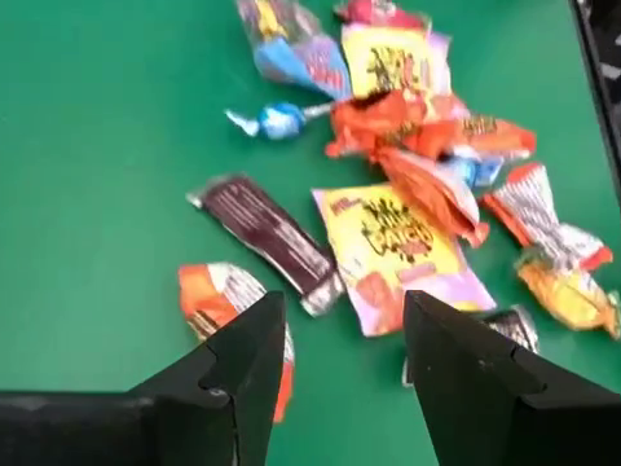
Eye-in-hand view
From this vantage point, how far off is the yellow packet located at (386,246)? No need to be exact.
about 0.21 metres
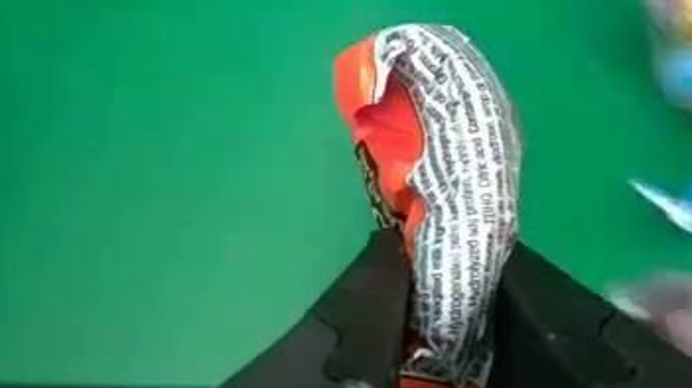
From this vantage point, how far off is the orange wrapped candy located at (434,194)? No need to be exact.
about 0.09 metres
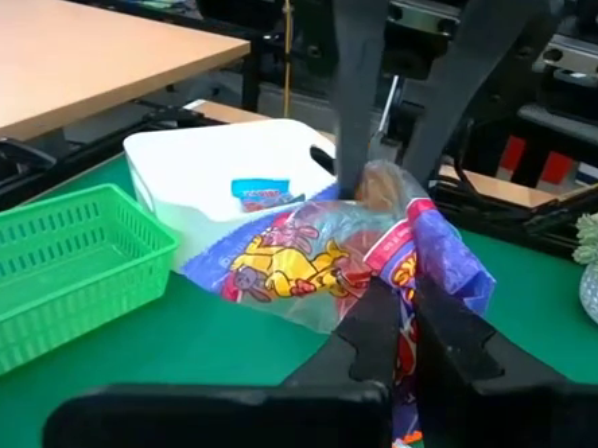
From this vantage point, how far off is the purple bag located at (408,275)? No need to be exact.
about 0.10 metres
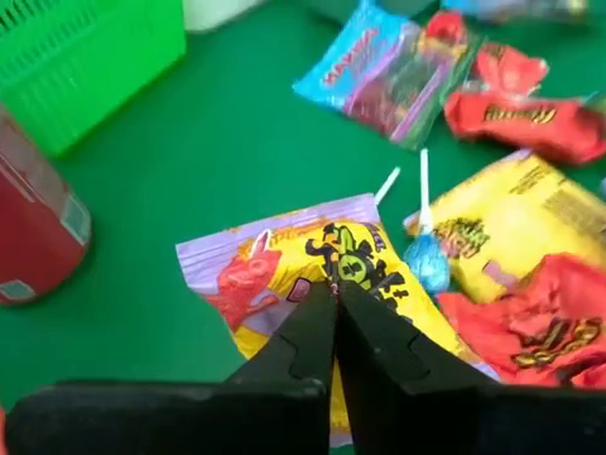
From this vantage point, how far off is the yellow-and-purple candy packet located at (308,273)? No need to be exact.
about 0.11 metres
